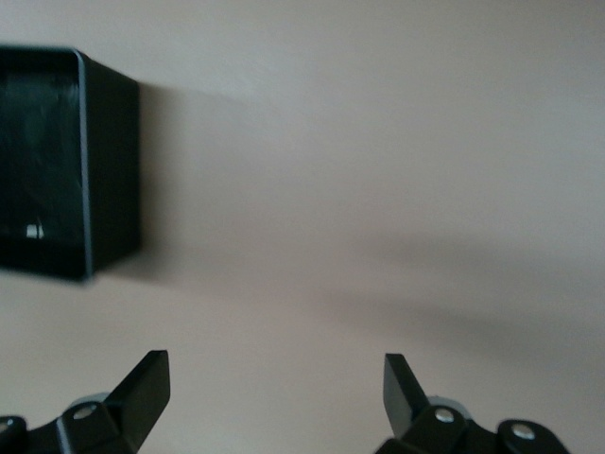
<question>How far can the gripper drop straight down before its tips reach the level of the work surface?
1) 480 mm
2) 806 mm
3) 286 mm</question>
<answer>3)</answer>
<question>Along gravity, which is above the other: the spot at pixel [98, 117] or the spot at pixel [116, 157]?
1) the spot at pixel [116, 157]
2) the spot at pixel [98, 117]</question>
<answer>2)</answer>
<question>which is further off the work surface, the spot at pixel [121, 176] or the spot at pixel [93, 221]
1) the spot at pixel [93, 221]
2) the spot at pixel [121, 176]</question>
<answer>1)</answer>
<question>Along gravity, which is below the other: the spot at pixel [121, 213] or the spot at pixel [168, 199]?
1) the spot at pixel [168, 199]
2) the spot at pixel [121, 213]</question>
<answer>1)</answer>
